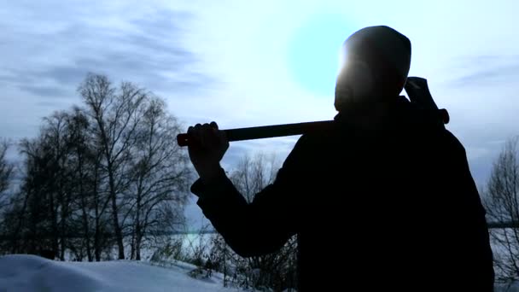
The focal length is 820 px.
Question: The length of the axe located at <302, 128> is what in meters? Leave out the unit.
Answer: 0.75

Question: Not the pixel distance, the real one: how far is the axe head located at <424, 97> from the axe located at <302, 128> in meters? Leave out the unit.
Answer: 0.37

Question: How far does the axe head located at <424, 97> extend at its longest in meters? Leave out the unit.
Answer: 0.18

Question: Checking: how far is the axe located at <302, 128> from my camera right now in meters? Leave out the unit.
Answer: 2.35

